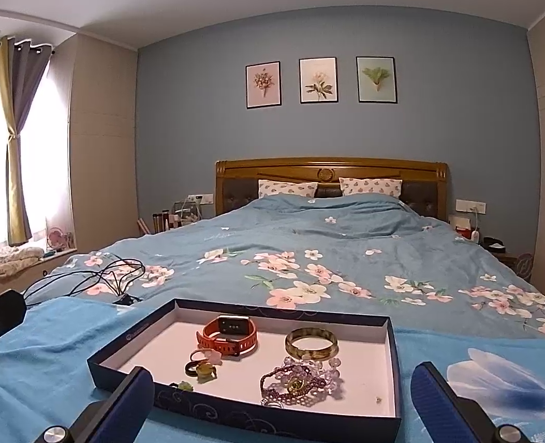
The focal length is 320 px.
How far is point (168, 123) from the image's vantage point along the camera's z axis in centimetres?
279.7

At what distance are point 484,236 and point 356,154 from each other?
1.183m

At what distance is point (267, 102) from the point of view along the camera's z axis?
249.2 cm

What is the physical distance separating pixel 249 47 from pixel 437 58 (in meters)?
1.535

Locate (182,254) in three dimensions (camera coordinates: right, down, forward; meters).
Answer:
(-0.341, 0.118, 1.170)

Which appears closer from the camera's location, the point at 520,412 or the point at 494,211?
the point at 520,412

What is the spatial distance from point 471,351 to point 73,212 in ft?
8.851

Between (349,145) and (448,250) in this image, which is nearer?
(448,250)

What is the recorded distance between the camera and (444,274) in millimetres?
914

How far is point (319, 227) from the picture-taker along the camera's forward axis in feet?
4.987

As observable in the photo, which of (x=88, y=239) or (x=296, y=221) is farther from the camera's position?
(x=88, y=239)

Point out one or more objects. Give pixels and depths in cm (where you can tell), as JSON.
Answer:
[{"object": "orange smartwatch", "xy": [227, 335]}, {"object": "purple beaded bracelet", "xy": [300, 383]}, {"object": "tiny pale stud", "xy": [378, 400], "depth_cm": 24.6}, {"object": "wide bed", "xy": [331, 254], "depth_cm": 106.1}, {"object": "amber bangle", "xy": [311, 343]}, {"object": "shallow dark-blue box tray", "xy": [279, 427], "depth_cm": 20.7}]

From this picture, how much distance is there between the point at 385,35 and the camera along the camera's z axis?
2.131m

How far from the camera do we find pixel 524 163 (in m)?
1.908

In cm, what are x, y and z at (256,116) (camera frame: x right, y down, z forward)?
(-13.3, -87.2, 253.4)

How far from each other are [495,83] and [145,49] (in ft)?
10.508

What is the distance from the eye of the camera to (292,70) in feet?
7.851

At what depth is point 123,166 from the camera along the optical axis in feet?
9.192
